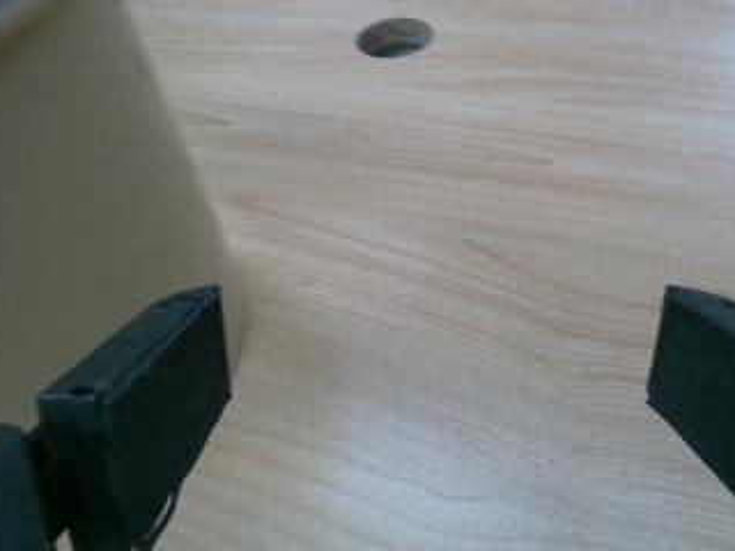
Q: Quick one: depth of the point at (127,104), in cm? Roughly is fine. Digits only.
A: 14
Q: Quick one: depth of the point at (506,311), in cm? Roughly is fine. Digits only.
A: 18
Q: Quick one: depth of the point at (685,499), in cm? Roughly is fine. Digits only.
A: 14
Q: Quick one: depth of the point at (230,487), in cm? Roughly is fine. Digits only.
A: 16
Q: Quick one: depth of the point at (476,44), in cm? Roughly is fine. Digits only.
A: 30
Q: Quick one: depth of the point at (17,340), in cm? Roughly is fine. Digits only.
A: 12
